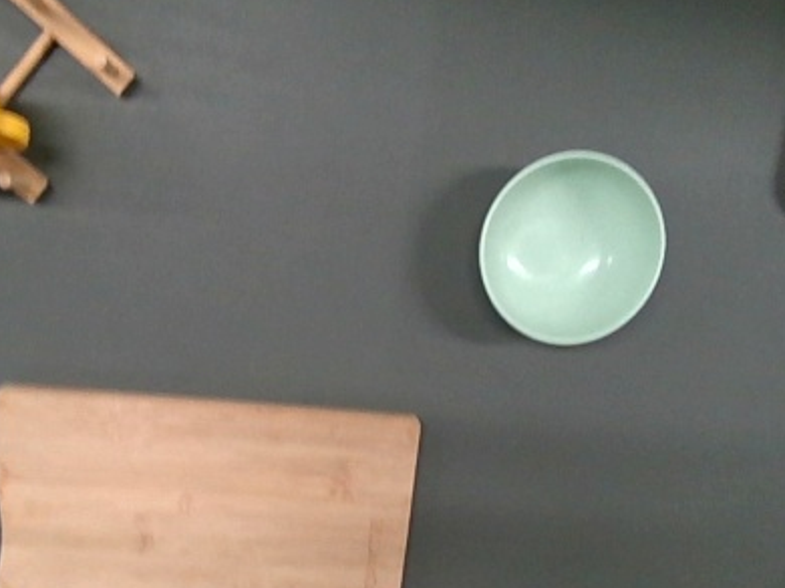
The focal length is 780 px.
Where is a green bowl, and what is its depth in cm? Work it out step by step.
Pixel: (570, 240)
Endpoints: (572, 152), (572, 343)
Size in pixels = 343 - 152 = 191 px
Real size ~ 13.8 cm
Depth = focal length * real size / size in pixels = 780 * 13.8 / 191 = 56.4 cm
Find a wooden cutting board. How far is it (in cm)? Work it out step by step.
Pixel: (190, 538)
Endpoints: (0, 525), (404, 552)
Size in pixels = sqrt((404 - 0)**2 + (552 - 525)**2) = 405 px
Real size ~ 32.5 cm
Depth = focal length * real size / size in pixels = 780 * 32.5 / 405 = 62.6 cm
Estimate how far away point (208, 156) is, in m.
0.577
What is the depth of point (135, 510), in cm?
62.1
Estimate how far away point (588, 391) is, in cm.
63.3
